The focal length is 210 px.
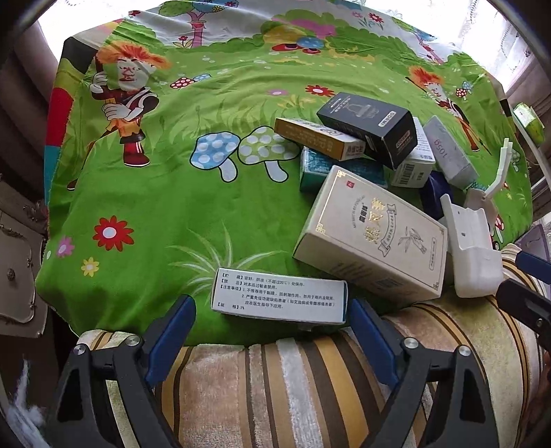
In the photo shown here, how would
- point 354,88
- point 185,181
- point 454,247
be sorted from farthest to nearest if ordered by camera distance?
point 354,88 > point 185,181 > point 454,247

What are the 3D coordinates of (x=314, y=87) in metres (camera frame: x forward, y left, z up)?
(0.249, -0.054, 0.189)

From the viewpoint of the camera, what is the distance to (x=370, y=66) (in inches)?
12.16

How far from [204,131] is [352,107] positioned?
0.465 ft

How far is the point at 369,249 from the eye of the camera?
10.4 centimetres

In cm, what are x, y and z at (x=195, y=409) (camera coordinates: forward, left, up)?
(6.4, 3.6, -8.2)

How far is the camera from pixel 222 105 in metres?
0.219

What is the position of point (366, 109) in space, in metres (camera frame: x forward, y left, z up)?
(0.143, -0.073, 0.093)

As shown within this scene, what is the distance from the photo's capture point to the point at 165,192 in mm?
157

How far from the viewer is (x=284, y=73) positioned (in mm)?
263

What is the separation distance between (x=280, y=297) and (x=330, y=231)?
4.3 cm

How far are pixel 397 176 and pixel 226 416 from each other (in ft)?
0.702

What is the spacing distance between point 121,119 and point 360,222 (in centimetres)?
28.6

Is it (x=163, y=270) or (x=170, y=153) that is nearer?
(x=163, y=270)

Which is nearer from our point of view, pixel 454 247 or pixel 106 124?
pixel 454 247

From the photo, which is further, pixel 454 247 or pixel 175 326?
pixel 454 247

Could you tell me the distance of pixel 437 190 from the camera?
161 mm

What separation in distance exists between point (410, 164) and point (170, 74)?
1.122ft

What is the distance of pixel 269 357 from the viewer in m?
0.097

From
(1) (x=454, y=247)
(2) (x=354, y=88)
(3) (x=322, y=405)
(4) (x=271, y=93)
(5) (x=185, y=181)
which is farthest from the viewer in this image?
(2) (x=354, y=88)

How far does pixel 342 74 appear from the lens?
277 mm

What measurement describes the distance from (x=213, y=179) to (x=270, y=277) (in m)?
0.100

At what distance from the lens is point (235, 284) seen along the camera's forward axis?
0.107 m
